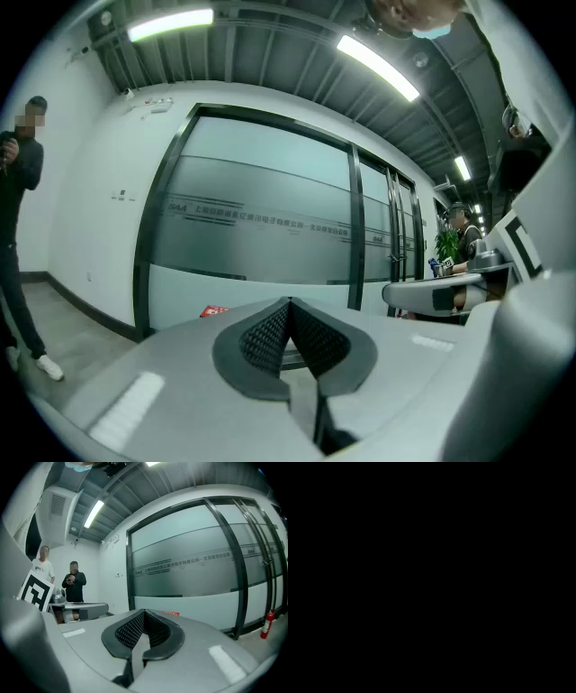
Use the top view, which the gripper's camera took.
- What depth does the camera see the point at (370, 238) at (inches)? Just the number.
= 60.8
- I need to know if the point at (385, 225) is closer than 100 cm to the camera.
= No
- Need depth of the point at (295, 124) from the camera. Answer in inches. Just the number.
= 55.2
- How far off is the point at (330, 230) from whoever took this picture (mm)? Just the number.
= 1358
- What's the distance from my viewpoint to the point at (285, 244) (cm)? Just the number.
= 118.7
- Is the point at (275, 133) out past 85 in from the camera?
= No
